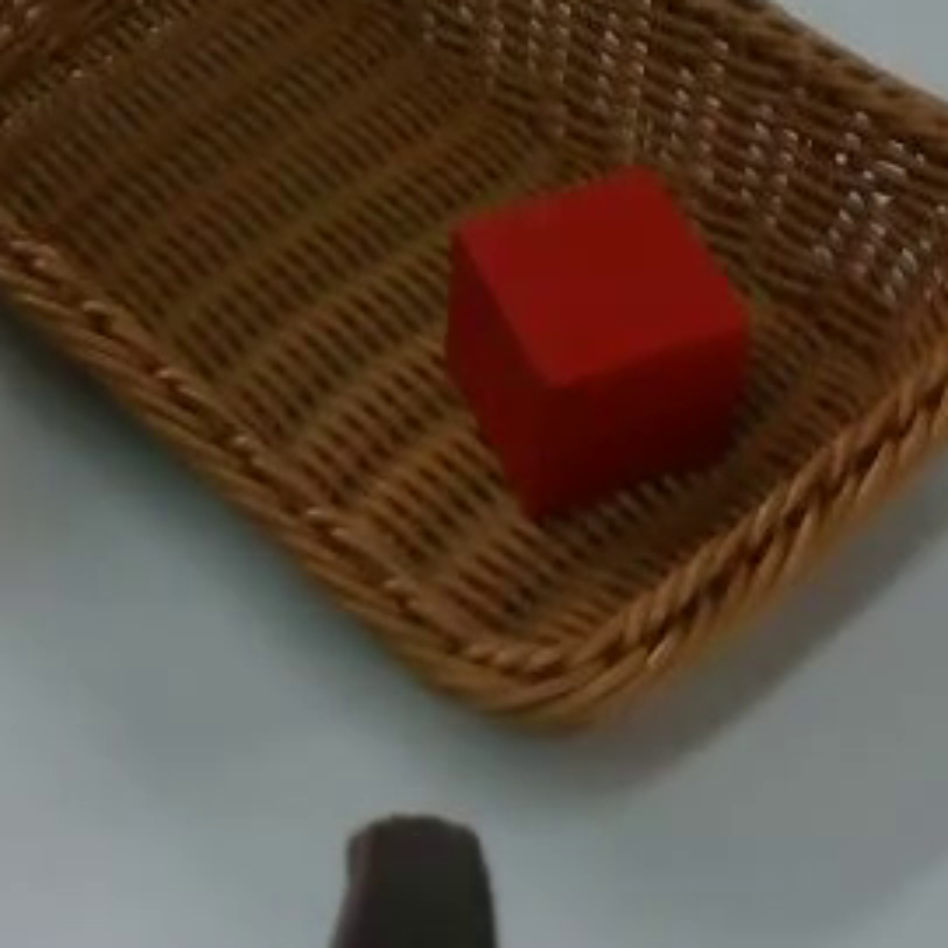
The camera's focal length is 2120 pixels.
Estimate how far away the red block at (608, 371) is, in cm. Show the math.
True size ≈ 6.7 cm
Edges: (549, 196), (645, 477)
Apparent size = √((645 − 549)² + (477 − 196)²) = 297 px
Depth = focal length × true size ÷ apparent size = 2120 × 6.7 ÷ 297 = 47.8 cm
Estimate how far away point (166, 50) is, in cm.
58.6
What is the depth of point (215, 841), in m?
0.44
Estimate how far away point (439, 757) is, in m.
0.45
